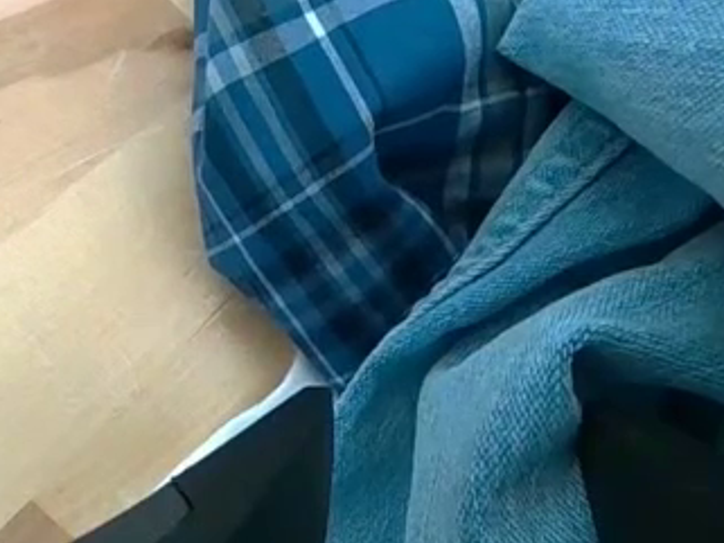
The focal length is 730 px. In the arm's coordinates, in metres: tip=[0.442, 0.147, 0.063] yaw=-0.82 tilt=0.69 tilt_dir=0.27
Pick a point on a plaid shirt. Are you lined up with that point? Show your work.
Plaid shirt: pixel (341, 120)
Where the gripper would land, going straight down: (456, 446)
Gap right in the image ~ -0.013 m
Gap up in the image ~ 0.060 m
Image right, in the arm's axes = (cos(yaw), sin(yaw)) = (cos(-0.82), sin(-0.82)) = (0.682, -0.731)
Image up, in the arm's axes = (-sin(yaw), cos(yaw)) = (0.731, 0.682)
Move = gap right * image right + gap up * image up = -0.013 * (0.682, -0.731) + 0.060 * (0.731, 0.682) = (0.035, 0.050) m
Target = tip + move = (0.442, 0.147) + (0.035, 0.050) = (0.477, 0.197) m
Length of the move = sqrt(0.035**2 + 0.050**2) = 0.061 m
Lined up (within 0.02 m)? 0.061 >= 0.02, so no
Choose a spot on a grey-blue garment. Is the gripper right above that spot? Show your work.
Grey-blue garment: pixel (610, 321)
Where the gripper would land, going straight down: (456, 446)
Gap right in the image ~ 0.018 m
Gap up in the image ~ 0.018 m
Image right, in the arm's axes = (cos(yaw), sin(yaw)) = (cos(-0.82), sin(-0.82)) = (0.682, -0.731)
Image up, in the arm's axes = (-sin(yaw), cos(yaw)) = (0.731, 0.682)
Move = gap right * image right + gap up * image up = 0.018 * (0.682, -0.731) + 0.018 * (0.731, 0.682) = (0.025, -0.001) m
Target = tip + move = (0.442, 0.147) + (0.025, -0.001) = (0.467, 0.146) m
Length of the move = sqrt(0.025**2 + (-0.001)**2) = 0.025 m
Lined up (within 0.02 m)? 0.025 >= 0.02, so no
